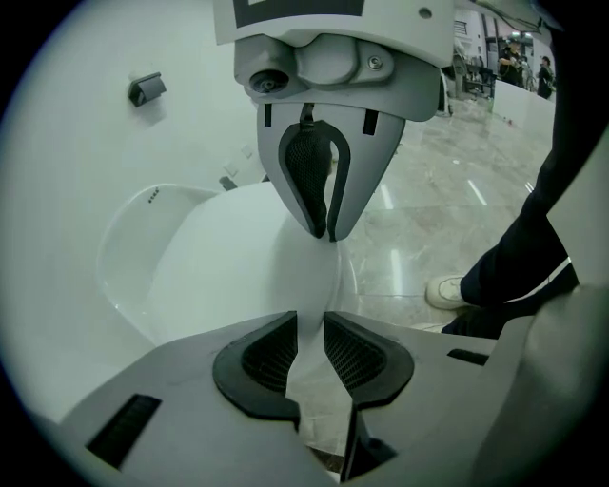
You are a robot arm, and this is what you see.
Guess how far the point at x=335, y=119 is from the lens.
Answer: Maybe 6.4 centimetres.
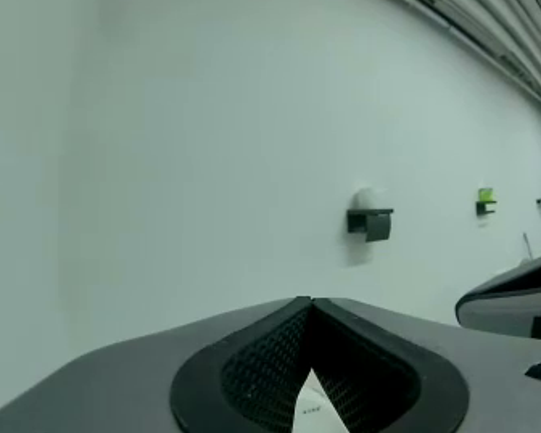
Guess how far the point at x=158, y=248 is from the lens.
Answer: Maybe 74.4 centimetres.
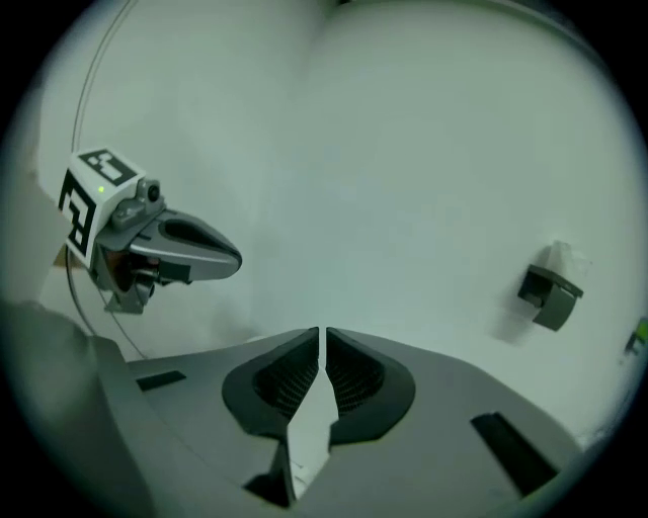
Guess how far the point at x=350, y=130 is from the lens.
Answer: Maybe 44.0 centimetres.
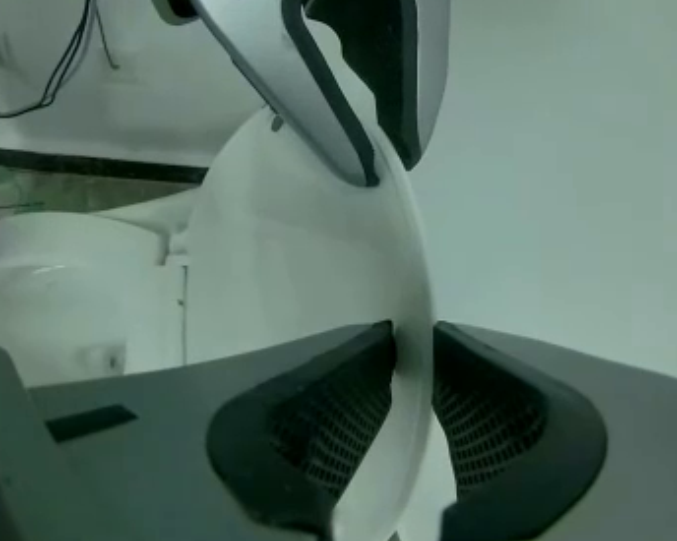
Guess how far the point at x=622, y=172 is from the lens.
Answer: Maybe 21.1 centimetres.
